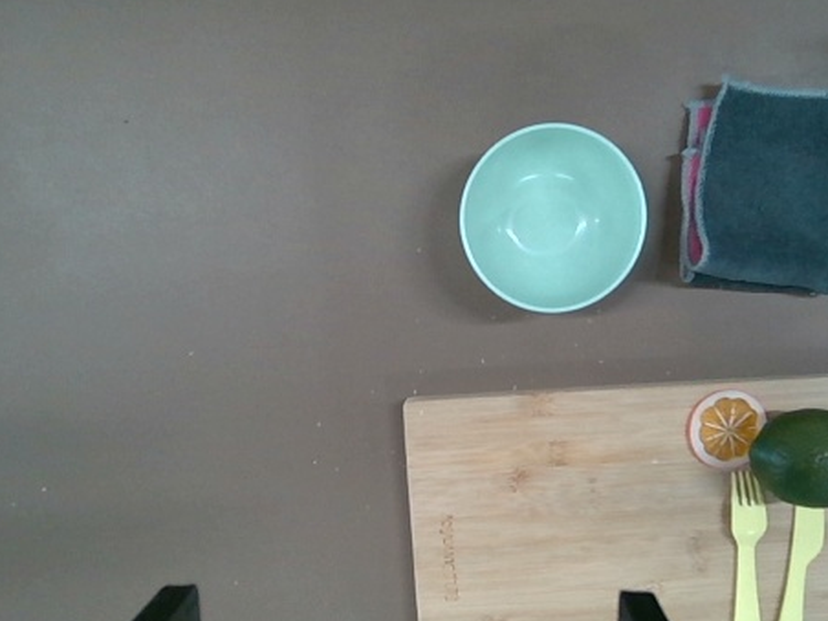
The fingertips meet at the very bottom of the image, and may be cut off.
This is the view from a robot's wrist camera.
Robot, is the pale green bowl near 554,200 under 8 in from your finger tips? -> no
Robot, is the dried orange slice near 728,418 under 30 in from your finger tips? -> yes
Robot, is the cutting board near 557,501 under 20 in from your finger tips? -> yes
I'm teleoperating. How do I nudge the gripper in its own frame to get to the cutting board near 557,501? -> 3.3 in to the right, 3.6 in down, 13.7 in forward
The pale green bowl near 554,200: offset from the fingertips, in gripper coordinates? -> 3.1 in to the right, 4.9 in up, 13.5 in forward
